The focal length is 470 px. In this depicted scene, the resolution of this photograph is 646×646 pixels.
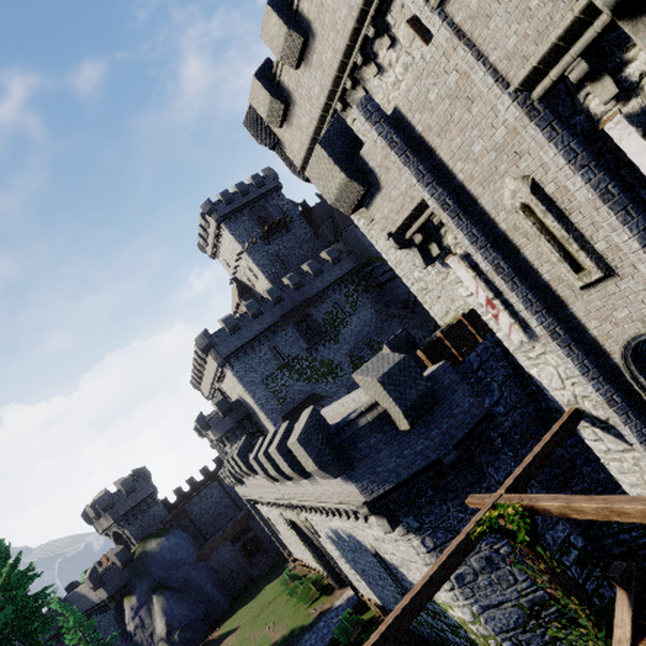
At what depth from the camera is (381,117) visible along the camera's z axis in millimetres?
11397

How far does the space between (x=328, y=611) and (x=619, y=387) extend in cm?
2745

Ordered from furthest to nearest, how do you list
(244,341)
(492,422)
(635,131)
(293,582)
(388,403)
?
(244,341)
(293,582)
(492,422)
(388,403)
(635,131)

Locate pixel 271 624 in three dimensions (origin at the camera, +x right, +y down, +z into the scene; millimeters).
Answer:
(-3977, 23260, 34831)

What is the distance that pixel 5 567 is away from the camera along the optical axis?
1240 inches

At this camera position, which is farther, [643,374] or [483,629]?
[483,629]

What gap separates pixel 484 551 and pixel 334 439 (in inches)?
232

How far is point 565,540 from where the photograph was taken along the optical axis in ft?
49.0

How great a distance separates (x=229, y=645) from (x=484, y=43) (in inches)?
1730

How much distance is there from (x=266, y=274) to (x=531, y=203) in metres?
50.7

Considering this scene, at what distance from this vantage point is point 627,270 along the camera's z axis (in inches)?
367

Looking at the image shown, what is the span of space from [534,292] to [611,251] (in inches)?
75.1

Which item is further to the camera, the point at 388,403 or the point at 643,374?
the point at 388,403

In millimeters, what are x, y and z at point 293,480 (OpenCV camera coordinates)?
(-1410, 7448, 21629)

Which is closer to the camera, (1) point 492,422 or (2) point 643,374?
(2) point 643,374

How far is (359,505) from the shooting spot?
49.8 ft

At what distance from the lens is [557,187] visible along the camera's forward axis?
9470 mm

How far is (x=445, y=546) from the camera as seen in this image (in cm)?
1510

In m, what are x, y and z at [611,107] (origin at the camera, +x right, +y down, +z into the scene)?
(4.80, -3.58, 8.11)

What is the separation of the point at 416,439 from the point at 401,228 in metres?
6.41

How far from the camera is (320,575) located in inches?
1369

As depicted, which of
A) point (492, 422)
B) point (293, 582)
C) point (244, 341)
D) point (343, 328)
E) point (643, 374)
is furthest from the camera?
point (343, 328)

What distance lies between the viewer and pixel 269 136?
2100 centimetres
